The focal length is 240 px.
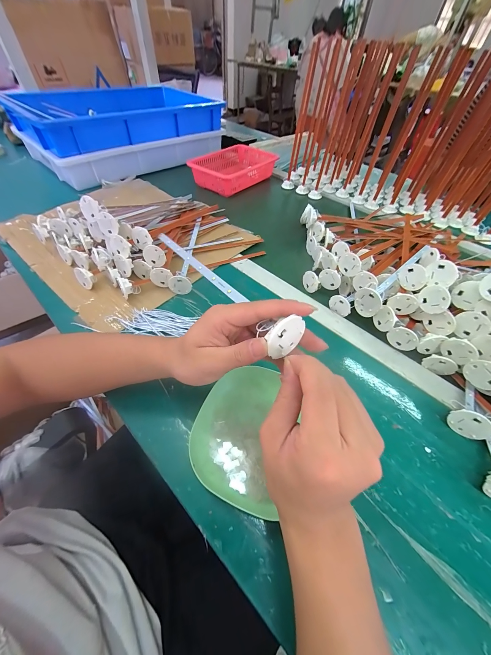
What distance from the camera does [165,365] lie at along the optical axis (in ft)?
0.769

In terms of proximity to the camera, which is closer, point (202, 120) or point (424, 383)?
point (424, 383)

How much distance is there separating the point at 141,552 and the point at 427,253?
0.665m

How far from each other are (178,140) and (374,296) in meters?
0.814

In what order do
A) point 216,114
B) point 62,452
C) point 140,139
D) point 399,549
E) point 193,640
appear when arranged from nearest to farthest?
point 399,549, point 193,640, point 62,452, point 140,139, point 216,114

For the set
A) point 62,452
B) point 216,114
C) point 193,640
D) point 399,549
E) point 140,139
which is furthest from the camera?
point 216,114

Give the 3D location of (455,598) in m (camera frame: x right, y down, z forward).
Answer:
(0.181, 0.233, 0.209)

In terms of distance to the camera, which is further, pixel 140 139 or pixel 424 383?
pixel 140 139

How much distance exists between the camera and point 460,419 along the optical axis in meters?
0.284

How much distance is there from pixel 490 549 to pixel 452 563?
4.3 centimetres

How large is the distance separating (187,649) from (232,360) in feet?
1.369

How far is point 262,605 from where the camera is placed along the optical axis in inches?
8.05

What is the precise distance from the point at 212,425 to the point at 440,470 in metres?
0.259

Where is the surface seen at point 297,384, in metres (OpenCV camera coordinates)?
(0.037, 0.040, 0.171)

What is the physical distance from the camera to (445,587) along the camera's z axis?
0.695 feet

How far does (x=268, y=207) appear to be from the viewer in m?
0.752

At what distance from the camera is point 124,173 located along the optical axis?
74.1 centimetres

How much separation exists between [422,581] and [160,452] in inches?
10.73

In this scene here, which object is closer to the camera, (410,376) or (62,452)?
(410,376)

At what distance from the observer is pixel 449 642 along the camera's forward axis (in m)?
0.193

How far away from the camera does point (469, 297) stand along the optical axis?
327 millimetres

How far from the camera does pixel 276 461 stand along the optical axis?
15.8 centimetres

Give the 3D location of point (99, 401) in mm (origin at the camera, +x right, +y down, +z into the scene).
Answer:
(-622, 316, 1032)
